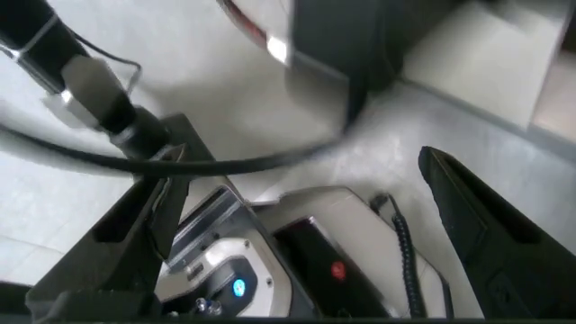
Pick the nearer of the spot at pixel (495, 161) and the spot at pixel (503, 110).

The spot at pixel (503, 110) is closer.

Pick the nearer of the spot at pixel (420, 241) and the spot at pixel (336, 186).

The spot at pixel (420, 241) is closer.

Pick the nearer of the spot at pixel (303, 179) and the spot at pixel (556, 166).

The spot at pixel (556, 166) is closer.

